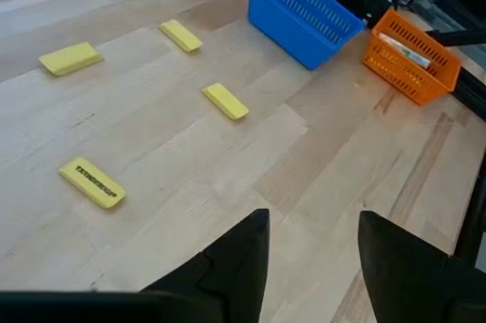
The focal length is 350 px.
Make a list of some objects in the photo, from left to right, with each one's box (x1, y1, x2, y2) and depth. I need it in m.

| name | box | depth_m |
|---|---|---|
| yellow eraser | [39, 43, 103, 75] | 0.360 |
| yellow eraser | [59, 157, 126, 209] | 0.302 |
| yellow eraser | [159, 19, 203, 53] | 0.448 |
| yellow eraser | [203, 83, 249, 120] | 0.414 |
| orange plastic basket | [362, 10, 461, 106] | 0.550 |

